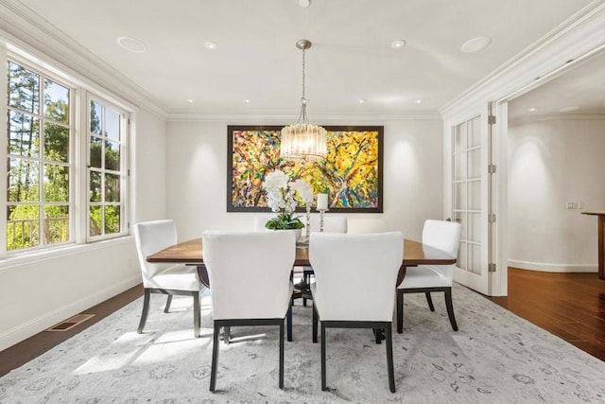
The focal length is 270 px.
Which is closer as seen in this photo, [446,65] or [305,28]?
[305,28]

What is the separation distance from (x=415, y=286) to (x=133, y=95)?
384 cm

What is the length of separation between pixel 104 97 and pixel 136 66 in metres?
0.58

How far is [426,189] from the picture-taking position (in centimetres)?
421

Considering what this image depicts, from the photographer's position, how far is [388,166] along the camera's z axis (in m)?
4.20

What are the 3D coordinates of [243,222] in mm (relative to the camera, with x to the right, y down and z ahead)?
(-916, 322, 4246)

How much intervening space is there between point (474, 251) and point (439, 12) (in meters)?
2.80

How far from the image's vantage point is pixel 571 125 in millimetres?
4277

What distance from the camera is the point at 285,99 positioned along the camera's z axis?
3.71 metres

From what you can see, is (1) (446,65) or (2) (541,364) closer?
(2) (541,364)

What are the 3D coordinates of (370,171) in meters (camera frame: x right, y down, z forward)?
(1.03, -0.46, 4.17)

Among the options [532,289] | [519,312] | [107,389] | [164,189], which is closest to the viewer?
[107,389]

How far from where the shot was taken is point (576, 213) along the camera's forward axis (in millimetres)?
4266

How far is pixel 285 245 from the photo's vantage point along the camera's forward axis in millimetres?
1558

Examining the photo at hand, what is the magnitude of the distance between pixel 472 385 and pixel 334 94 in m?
3.15

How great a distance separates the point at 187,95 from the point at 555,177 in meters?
5.62

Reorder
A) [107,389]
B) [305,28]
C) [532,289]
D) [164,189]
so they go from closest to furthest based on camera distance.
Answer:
[107,389] → [305,28] → [532,289] → [164,189]

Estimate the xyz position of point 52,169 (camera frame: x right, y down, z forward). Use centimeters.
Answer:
(-231, -30, 253)

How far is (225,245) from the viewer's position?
1525mm

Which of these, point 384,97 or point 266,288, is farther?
point 384,97

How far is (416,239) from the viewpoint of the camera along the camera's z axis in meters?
4.22

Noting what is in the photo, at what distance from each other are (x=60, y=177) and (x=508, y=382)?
3.89m

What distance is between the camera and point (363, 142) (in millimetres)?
4168
